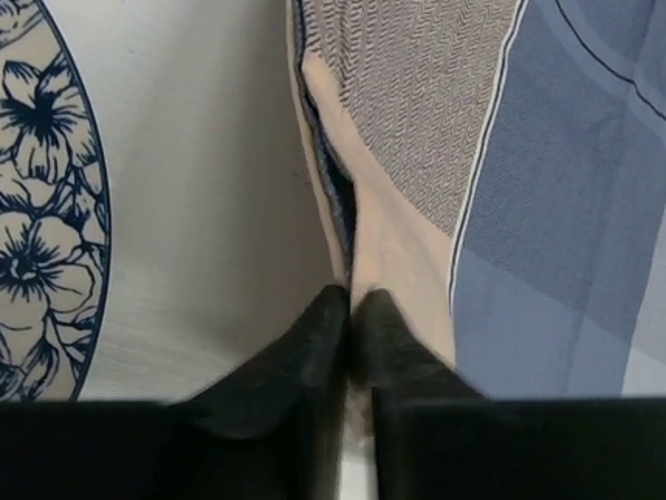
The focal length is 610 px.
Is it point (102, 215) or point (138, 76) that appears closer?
point (102, 215)

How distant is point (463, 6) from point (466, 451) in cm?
28.5

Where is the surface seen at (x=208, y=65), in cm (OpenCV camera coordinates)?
(-4.1, -6.1, 20.0)

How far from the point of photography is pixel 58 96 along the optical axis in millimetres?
156

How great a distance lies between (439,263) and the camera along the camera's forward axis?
10.76 inches

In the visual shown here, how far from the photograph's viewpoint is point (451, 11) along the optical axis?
27.5 cm

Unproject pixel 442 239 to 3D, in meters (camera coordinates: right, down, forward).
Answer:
(0.050, -0.005, 0.275)

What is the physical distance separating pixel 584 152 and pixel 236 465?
0.361 metres

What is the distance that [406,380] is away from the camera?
3.42 inches

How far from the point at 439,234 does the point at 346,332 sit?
16.7cm

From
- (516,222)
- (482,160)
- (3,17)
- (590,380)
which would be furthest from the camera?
(590,380)

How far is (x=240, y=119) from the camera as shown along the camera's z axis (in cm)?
20.7

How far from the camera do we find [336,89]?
226 millimetres

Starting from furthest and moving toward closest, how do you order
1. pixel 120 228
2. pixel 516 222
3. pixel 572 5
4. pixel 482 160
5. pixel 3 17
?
pixel 572 5 > pixel 516 222 > pixel 482 160 > pixel 120 228 > pixel 3 17

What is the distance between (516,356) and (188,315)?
0.638 ft

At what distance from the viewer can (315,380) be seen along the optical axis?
0.290 ft

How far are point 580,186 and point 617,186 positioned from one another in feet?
0.162

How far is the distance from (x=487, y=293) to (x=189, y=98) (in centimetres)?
17.7

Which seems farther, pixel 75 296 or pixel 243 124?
pixel 243 124

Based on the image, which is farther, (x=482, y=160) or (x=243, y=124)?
(x=482, y=160)

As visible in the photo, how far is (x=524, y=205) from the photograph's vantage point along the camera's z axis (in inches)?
12.62

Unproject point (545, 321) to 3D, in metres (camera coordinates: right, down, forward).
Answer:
(0.121, 0.041, 0.338)

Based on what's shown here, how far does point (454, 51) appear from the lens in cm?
27.7
